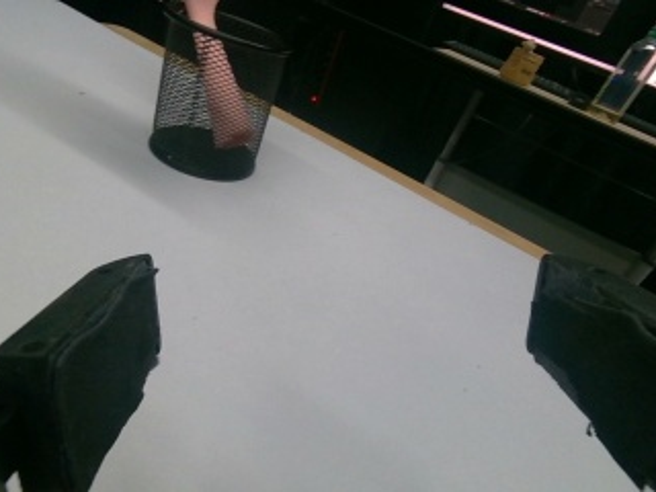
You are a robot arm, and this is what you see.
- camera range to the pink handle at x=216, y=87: 28.6 centimeters
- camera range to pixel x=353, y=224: 34.4 centimeters
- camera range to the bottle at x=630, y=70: 113.0 centimeters
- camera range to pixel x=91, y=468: 6.4 centimeters
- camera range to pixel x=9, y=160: 25.0 centimeters
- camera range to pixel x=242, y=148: 32.1 centimeters
